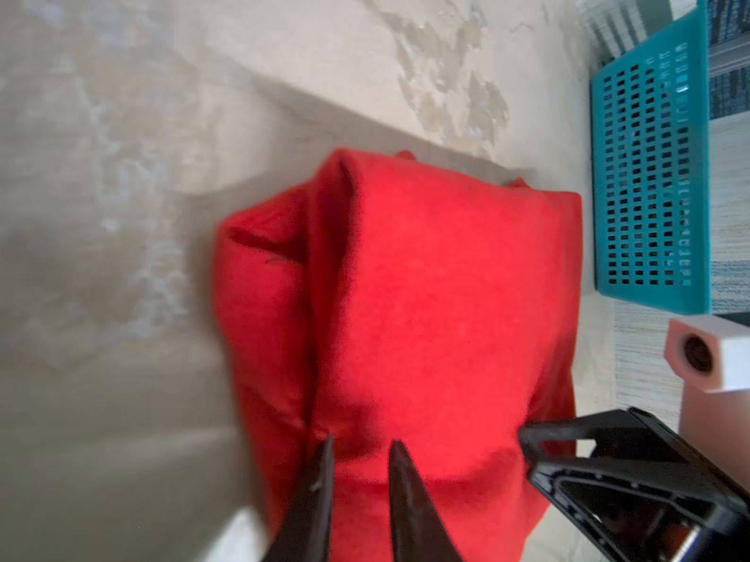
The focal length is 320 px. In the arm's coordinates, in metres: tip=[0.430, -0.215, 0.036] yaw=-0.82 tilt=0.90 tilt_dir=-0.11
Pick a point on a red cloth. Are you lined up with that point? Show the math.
Red cloth: pixel (398, 278)
Going straight down, the gripper lands at: (353, 454)
Error right in the picture ~ 0.007 m
Error up in the picture ~ 0.050 m
Picture right, in the arm's axes = (cos(yaw), sin(yaw)) = (cos(-0.82), sin(-0.82)) = (0.682, -0.731)
Picture up, in the arm's axes = (-sin(yaw), cos(yaw)) = (0.731, 0.682)
Move = error right * picture right + error up * picture up = 0.007 * (0.682, -0.731) + 0.050 * (0.731, 0.682) = (0.041, 0.029) m
Goal = tip + move = (0.430, -0.215) + (0.041, 0.029) = (0.471, -0.186) m
Distance to move = sqrt(0.041**2 + 0.029**2) = 0.050 m
Lined up (within 0.02 m)? 0.050 >= 0.02, so no
